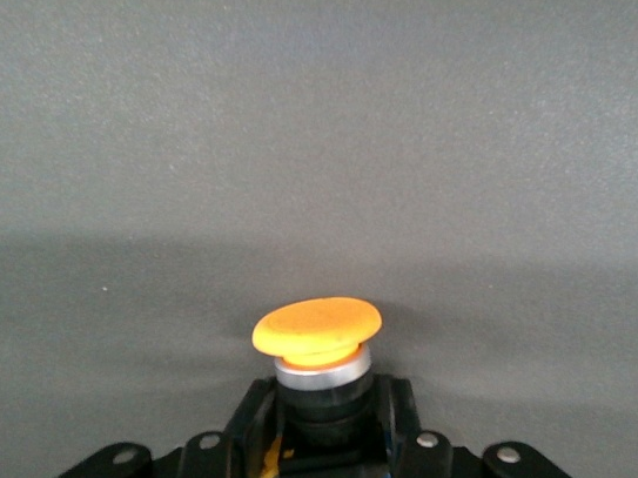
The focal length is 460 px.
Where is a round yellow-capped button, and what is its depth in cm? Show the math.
Position in the image: (315, 334)
Opposite edges: (257, 349), (379, 315)
Span in the image = √((379 − 257)² + (349 − 315)²) = 127 px
Real span ≈ 3.9 cm
Distance from the camera = focal length × real span / span in the image = 460 × 3.9 / 127 = 14.1 cm
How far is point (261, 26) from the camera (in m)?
0.146
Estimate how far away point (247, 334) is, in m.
0.160
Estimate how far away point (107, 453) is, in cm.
10.9
